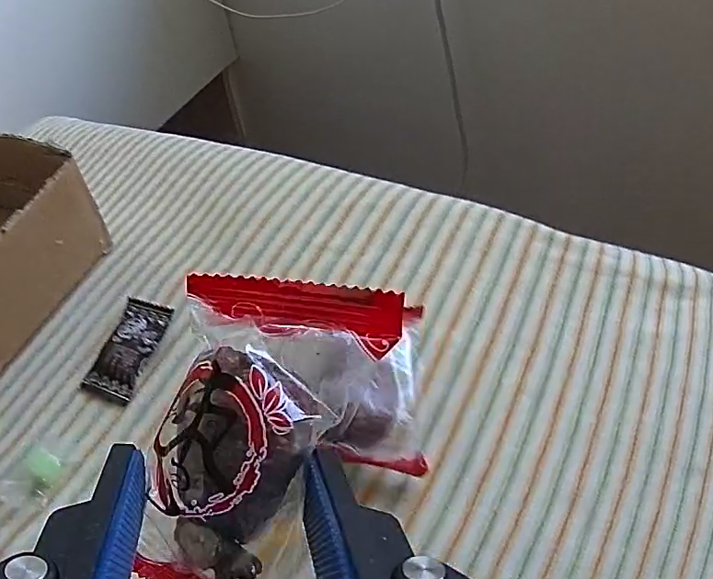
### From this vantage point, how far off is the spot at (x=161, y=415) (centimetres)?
Its depth is about 22.9 centimetres.

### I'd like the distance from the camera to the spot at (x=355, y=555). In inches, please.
About 3.2 inches from the camera.

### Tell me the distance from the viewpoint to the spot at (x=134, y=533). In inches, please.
3.7 inches or so.

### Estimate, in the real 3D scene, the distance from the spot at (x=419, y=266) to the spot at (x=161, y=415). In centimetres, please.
14.1 centimetres or so.

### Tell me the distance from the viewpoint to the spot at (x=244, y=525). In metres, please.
I'd say 0.105 metres.

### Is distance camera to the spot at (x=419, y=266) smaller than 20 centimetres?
Nope.

